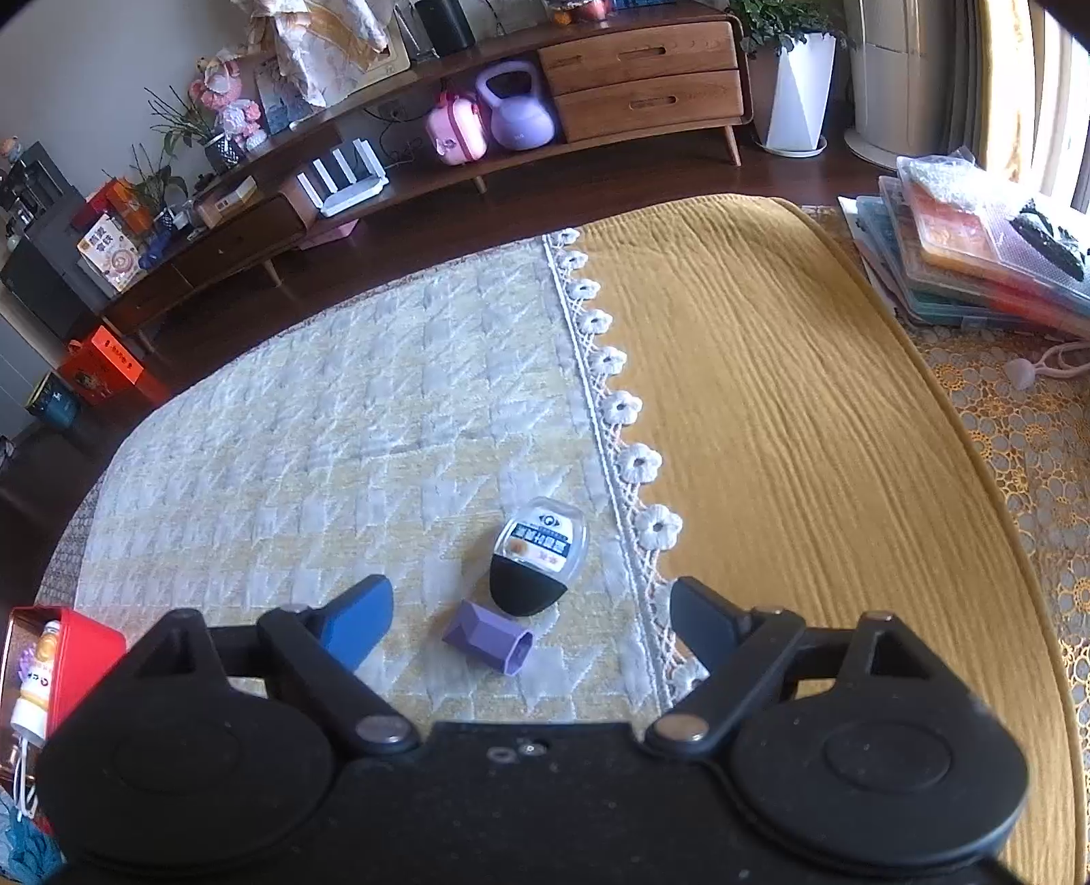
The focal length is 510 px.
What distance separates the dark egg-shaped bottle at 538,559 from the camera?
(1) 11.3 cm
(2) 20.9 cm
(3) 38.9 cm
(2) 20.9 cm
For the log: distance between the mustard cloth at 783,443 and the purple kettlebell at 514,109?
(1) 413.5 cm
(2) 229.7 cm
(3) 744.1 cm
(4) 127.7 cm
(4) 127.7 cm
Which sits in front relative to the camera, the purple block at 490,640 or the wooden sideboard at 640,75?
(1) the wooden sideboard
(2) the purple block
(2) the purple block
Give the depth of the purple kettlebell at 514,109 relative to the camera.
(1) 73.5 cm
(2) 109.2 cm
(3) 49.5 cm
(2) 109.2 cm
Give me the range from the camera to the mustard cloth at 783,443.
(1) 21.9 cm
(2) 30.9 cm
(1) 21.9 cm
